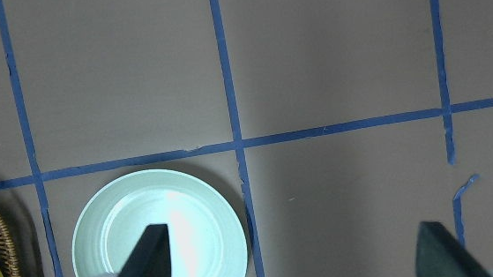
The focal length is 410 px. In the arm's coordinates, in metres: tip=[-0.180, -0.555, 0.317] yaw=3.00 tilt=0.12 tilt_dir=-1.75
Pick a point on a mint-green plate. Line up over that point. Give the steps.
Mint-green plate: pixel (203, 247)
Going straight down, the gripper lands at: (278, 145)
Offset right in the picture ≈ -0.088 m
Offset up in the picture ≈ -0.119 m
Picture right, in the arm's axes = (cos(yaw), sin(yaw)) = (cos(3.00), sin(3.00)) = (-0.990, 0.141)
Picture up, in the arm's axes = (-sin(yaw), cos(yaw)) = (-0.141, -0.990)
Move = offset right × picture right + offset up × picture up = -0.088 × (-0.990, 0.141) + (-0.119) × (-0.141, -0.990) = (0.104, 0.105) m
New position = tip + move = (-0.180, -0.555) + (0.104, 0.105) = (-0.076, -0.450) m
Distance to move = √(0.104² + 0.105²) = 0.148 m
Already lined up (within 0.02 m)? 0.148 ≥ 0.02, so no
